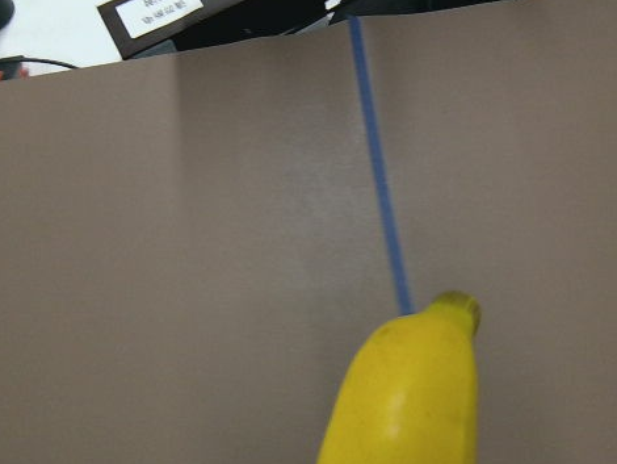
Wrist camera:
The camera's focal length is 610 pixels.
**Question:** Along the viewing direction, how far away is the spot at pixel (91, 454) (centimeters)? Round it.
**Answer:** 42

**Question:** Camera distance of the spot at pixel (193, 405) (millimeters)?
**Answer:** 430

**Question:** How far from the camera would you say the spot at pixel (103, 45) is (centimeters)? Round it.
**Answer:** 70

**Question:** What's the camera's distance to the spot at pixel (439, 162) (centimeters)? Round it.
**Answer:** 48

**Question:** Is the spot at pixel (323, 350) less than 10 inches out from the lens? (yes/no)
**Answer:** no

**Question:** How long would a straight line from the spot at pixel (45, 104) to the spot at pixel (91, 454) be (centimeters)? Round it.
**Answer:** 31

